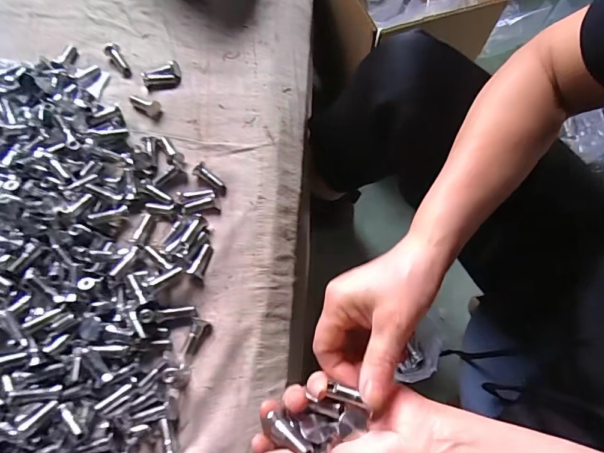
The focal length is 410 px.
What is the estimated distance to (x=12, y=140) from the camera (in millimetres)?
508

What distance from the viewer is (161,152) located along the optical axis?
489 mm

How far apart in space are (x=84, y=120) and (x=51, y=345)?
0.801ft

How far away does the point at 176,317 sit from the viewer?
16.82 inches

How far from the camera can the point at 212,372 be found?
1.329ft

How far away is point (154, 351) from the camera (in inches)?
16.37

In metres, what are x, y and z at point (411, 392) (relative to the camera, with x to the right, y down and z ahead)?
(0.076, 0.113, 0.274)

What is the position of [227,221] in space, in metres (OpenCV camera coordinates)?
(-0.076, -0.007, 0.455)

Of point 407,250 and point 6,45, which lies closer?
point 407,250

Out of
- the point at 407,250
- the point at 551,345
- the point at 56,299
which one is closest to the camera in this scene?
the point at 407,250

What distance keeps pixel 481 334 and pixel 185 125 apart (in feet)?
1.47

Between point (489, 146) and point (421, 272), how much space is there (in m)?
0.12

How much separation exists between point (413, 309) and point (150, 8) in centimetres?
55.0

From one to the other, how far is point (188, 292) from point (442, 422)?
0.28 meters

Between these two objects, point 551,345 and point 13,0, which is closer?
point 551,345

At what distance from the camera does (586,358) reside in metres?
0.33

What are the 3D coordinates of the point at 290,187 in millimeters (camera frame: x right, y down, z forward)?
(-10, -47, 485)

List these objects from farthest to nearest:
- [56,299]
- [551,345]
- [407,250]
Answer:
[56,299]
[551,345]
[407,250]

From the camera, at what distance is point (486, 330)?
488 millimetres

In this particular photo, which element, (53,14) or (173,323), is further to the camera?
(53,14)

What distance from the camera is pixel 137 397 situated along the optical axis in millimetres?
401

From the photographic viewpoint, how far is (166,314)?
1.392ft

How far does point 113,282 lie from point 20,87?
0.901ft
